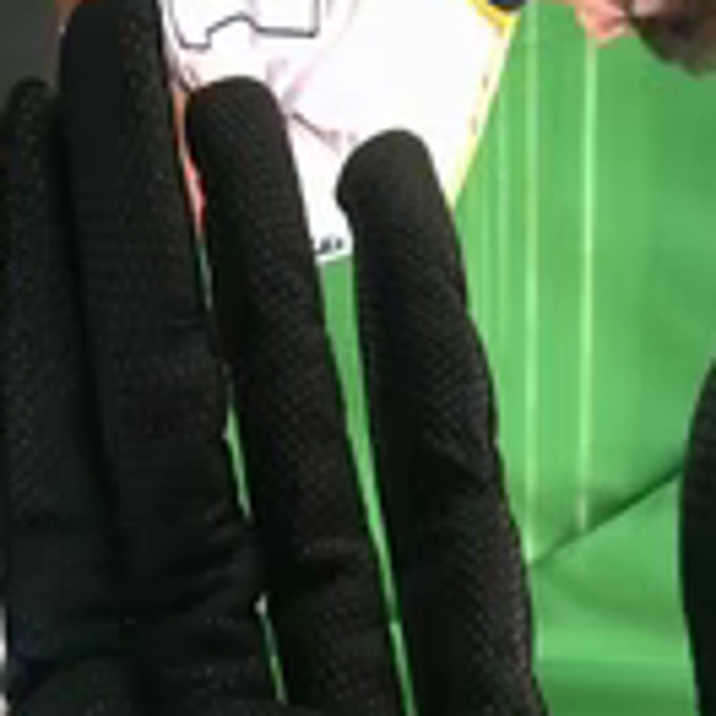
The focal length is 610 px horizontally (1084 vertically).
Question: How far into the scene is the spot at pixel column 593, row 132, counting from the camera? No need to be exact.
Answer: about 44 in

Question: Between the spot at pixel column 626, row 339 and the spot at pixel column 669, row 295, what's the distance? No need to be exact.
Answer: about 3 in

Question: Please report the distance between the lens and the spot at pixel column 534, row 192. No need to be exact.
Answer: about 45 in

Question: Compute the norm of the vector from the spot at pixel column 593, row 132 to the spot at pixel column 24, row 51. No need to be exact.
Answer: about 40 in

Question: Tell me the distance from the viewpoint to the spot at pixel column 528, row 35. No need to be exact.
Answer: about 44 in

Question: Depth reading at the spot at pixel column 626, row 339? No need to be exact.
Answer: about 46 in

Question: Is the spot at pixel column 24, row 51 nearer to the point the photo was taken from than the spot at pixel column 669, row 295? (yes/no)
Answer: yes

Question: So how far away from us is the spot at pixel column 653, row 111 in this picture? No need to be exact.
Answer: about 43 in

